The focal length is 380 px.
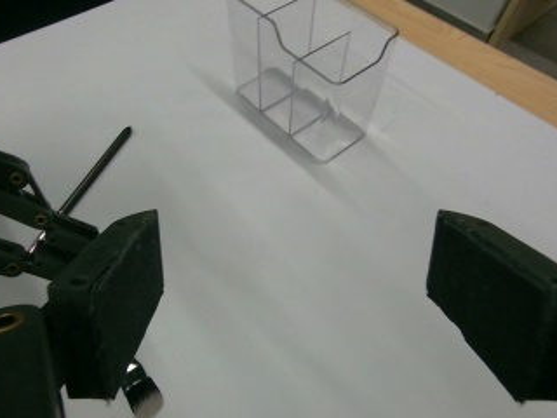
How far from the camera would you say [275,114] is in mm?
338

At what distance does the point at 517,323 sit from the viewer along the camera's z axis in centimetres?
7.3

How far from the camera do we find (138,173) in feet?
1.047

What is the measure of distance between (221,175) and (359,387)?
190 mm

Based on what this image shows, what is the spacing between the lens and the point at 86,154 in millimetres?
329

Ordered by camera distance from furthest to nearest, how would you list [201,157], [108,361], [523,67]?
1. [523,67]
2. [201,157]
3. [108,361]

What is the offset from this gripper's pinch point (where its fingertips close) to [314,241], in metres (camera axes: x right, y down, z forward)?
(0.023, 0.018, 0.176)

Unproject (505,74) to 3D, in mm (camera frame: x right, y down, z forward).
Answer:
(251, -149, 427)

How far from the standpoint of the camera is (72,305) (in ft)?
0.200

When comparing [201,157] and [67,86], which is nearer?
[201,157]

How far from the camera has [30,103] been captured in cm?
36.1

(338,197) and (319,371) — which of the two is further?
(338,197)

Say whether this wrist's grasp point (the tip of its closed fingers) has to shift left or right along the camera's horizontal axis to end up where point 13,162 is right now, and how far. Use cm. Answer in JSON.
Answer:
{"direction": "left", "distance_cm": 12.2}

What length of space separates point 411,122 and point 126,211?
0.873 ft

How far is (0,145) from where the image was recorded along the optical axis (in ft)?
1.090

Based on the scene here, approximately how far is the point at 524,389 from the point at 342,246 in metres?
0.214

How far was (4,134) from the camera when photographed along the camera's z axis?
0.339 meters

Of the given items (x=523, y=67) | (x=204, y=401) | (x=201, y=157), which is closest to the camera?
(x=204, y=401)

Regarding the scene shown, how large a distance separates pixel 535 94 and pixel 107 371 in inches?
18.92

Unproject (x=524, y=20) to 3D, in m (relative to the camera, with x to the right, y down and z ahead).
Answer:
(0.891, -0.685, 1.401)

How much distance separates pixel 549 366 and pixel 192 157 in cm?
29.8

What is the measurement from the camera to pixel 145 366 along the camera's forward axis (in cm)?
23.7

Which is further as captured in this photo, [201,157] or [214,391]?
[201,157]

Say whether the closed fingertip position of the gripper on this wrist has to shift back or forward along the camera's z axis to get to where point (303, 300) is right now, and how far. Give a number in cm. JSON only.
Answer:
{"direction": "forward", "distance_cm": 15.1}

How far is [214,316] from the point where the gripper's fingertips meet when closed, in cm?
16.5

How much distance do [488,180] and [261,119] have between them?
0.203m

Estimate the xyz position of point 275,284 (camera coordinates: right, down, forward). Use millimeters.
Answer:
(-2, 54, 269)
